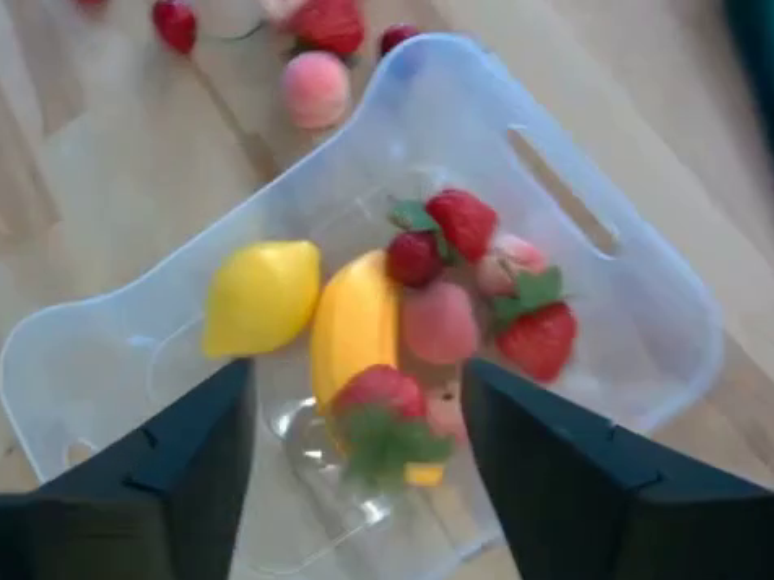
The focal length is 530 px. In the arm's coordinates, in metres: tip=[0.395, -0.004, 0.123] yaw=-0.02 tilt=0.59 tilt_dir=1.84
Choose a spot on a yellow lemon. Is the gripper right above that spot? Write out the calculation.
Yellow lemon: pixel (262, 296)
Spot straight below the gripper: (404, 393)
Offset right in the image ≈ -0.053 m
Offset up in the image ≈ 0.038 m
Image right, in the arm's axes = (cos(yaw), sin(yaw)) = (cos(-0.02), sin(-0.02)) = (1.000, -0.020)
Image up, in the arm's axes = (-sin(yaw), cos(yaw)) = (0.020, 1.000)
Move = offset right * image right + offset up * image up = -0.053 * (1.000, -0.020) + 0.038 * (0.020, 1.000) = (-0.052, 0.039) m
Target = tip + move = (0.395, -0.004) + (-0.052, 0.039) = (0.343, 0.035) m
Length of the move = sqrt((-0.052)^2 + 0.039^2) = 0.065 m
Lined up (within 0.02 m)? 0.065 >= 0.02, so no
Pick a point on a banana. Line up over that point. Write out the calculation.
Banana: pixel (356, 327)
Spot straight below the gripper: (404, 393)
Offset right in the image ≈ -0.015 m
Offset up in the image ≈ 0.025 m
Image right, in the arm's axes = (cos(yaw), sin(yaw)) = (cos(-0.02), sin(-0.02)) = (1.000, -0.020)
Image up, in the arm's axes = (-sin(yaw), cos(yaw)) = (0.020, 1.000)
Move = offset right * image right + offset up * image up = -0.015 * (1.000, -0.020) + 0.025 * (0.020, 1.000) = (-0.014, 0.025) m
Target = tip + move = (0.395, -0.004) + (-0.014, 0.025) = (0.381, 0.021) m
Length of the move = sqrt((-0.014)^2 + 0.025^2) = 0.029 m
Lined up before the move (within 0.02 m)? 0.029 >= 0.02, so no
